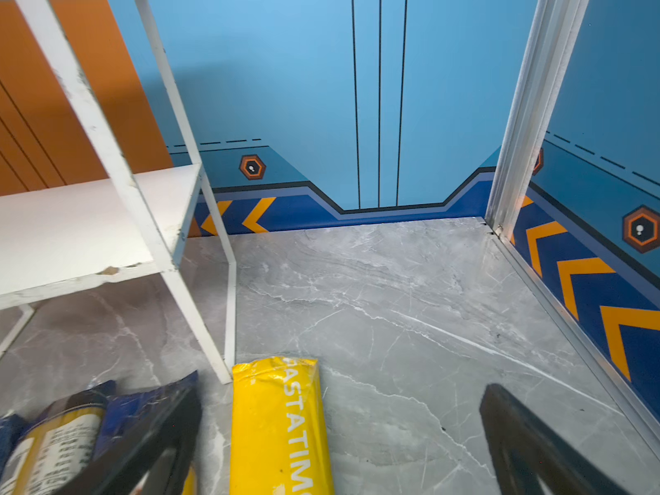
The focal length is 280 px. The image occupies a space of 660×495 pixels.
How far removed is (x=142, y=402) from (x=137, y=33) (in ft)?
1.448

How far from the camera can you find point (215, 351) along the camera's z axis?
0.908 ft

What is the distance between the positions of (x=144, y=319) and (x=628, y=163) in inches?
24.32

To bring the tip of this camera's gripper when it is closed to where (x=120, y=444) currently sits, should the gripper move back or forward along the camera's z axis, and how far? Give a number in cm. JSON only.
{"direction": "back", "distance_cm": 2.5}

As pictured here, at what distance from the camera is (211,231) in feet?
1.852

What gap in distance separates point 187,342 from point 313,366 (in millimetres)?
172

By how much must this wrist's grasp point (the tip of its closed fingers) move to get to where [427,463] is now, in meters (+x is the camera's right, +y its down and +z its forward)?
(0.080, 0.123, 0.141)

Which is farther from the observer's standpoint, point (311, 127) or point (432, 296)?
point (311, 127)

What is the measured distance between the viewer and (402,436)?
254mm

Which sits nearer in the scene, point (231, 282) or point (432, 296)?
point (432, 296)

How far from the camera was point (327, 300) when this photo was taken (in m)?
0.390

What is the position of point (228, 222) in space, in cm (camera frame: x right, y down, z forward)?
(-19.9, -4.7, 55.9)

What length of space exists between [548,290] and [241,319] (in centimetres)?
46.2

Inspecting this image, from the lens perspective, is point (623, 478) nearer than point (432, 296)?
Yes

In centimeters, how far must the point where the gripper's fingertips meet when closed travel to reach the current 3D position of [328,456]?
18.5

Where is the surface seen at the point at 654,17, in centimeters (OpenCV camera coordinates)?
(32.1, -21.3, 25.2)

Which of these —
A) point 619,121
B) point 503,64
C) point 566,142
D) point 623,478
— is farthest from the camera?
point 503,64

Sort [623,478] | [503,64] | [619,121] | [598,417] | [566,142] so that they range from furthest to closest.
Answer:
[503,64] → [566,142] → [619,121] → [598,417] → [623,478]

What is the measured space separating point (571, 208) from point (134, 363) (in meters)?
0.593

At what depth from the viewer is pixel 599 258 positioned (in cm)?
33.0

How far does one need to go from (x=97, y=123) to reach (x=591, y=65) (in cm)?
50.8

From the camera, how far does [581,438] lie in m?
0.238

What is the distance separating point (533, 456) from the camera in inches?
2.75

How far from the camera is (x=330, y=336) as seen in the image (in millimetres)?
344

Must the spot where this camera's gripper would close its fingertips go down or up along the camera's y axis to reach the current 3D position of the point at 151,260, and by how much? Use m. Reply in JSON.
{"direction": "up", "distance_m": 0.039}

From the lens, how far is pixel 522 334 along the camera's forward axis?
1.040ft

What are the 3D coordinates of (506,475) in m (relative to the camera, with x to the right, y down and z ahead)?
(0.052, 0.063, 0.081)
